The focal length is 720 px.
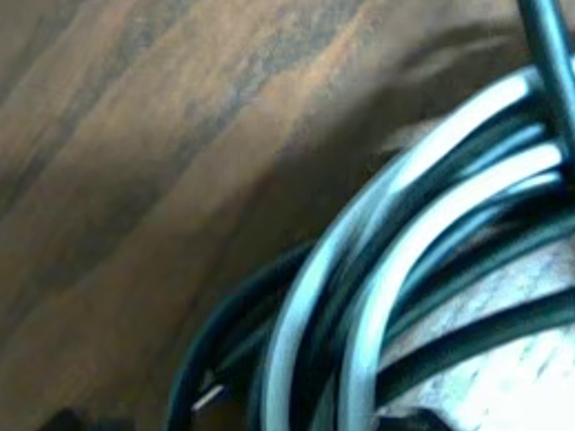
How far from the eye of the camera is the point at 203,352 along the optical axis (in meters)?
0.106

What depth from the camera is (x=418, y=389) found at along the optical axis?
0.366ft

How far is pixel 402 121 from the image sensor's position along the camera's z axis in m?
0.111

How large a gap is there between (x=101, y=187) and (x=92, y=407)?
0.114ft

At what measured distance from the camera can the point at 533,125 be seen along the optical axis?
0.096 m

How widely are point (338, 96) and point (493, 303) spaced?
0.039m

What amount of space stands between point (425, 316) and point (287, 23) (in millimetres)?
48

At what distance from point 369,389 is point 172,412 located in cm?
3.3

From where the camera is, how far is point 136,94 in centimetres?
11.2

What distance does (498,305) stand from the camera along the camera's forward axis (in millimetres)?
109

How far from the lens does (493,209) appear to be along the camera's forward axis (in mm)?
97

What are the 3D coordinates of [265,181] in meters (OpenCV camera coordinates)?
(-0.004, -0.005, 0.112)

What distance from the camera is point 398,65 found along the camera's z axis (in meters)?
0.110

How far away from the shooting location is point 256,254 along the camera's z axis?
112mm

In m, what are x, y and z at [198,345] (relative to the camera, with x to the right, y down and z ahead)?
(-0.013, 0.019, 0.107)

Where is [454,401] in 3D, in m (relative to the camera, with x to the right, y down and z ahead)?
(0.025, 0.028, 0.112)

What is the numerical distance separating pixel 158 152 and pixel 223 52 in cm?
1.8
